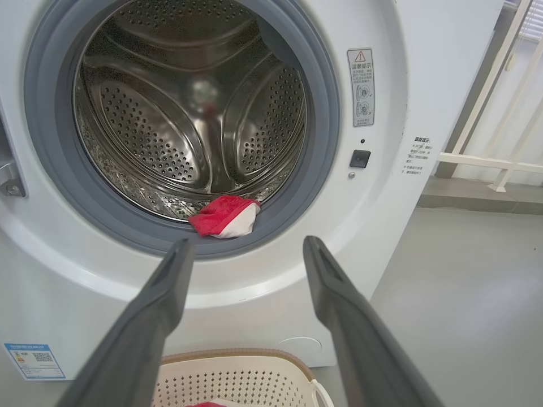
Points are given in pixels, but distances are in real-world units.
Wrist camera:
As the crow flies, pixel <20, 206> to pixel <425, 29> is 18.9 in.
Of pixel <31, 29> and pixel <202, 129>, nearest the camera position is pixel <31, 29>.
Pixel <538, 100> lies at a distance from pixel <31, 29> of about 80.8 in.
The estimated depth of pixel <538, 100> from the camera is 57.2 in.
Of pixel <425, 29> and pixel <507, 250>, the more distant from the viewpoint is pixel <507, 250>.
